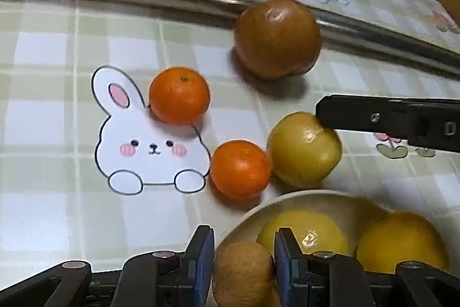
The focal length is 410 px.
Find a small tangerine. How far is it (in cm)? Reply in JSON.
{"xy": [240, 169], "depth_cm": 21.4}
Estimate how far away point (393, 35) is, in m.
0.377
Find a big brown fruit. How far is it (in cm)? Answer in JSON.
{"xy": [277, 38], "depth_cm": 25.9}
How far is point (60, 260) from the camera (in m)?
0.167
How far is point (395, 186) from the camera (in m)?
0.288
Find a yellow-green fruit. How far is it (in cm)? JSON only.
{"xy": [304, 150], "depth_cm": 21.9}
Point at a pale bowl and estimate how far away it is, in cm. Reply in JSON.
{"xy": [250, 216], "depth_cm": 19.3}
